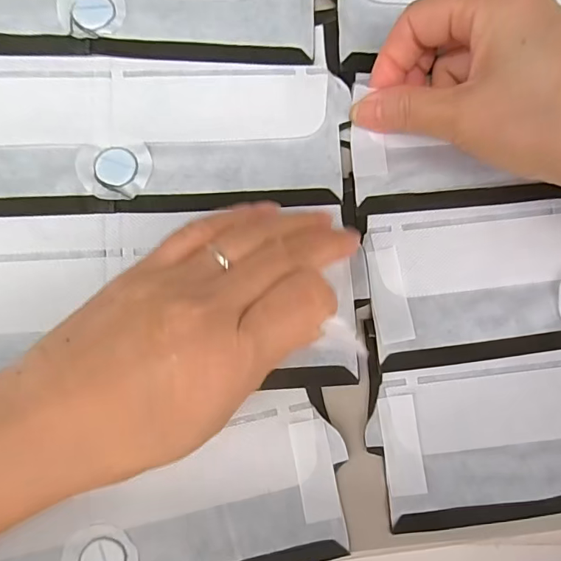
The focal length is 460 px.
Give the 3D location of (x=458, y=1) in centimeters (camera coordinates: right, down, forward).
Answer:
(7.9, -12.1, 20.4)

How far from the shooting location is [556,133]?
18.5 centimetres

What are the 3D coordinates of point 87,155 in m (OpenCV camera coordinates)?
(-0.098, -0.063, 0.249)

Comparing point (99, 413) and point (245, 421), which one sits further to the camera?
point (245, 421)

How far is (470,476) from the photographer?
0.223 metres

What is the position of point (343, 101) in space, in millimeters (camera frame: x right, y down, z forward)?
(35, -96, 254)

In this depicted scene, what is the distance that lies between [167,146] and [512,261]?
0.194 meters

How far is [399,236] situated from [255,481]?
0.148 m

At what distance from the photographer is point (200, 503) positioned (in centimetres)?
22.5

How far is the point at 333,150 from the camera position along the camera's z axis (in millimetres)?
251

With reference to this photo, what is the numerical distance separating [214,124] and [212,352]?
14.4cm

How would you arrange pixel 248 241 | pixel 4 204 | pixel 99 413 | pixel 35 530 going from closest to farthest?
pixel 99 413, pixel 248 241, pixel 35 530, pixel 4 204

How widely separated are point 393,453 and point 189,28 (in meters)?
0.249

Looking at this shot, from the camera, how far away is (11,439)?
16.0 cm

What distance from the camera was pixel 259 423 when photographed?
232 millimetres

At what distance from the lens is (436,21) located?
213mm

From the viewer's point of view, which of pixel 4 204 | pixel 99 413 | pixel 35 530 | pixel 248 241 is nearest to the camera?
pixel 99 413

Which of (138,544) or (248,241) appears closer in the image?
(248,241)

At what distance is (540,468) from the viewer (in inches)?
8.75

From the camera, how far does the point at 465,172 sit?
24.3 centimetres

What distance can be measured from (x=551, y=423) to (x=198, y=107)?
25.1cm

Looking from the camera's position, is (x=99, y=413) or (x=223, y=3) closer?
(x=99, y=413)

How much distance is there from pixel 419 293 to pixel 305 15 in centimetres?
16.4
